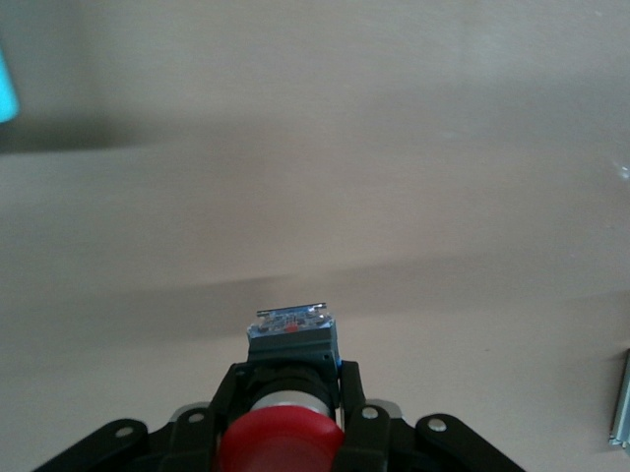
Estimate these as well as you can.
Operator: How far away does the point at <221, 348> sit from the point where this was shot, in meters?
Robot: 0.241 m
Operator: closer to camera: the point at <331, 387> or the point at <73, 414>?
Robot: the point at <331, 387>
Operator: Where in the image can you see a red mushroom-cap button?
Robot: <281, 442>
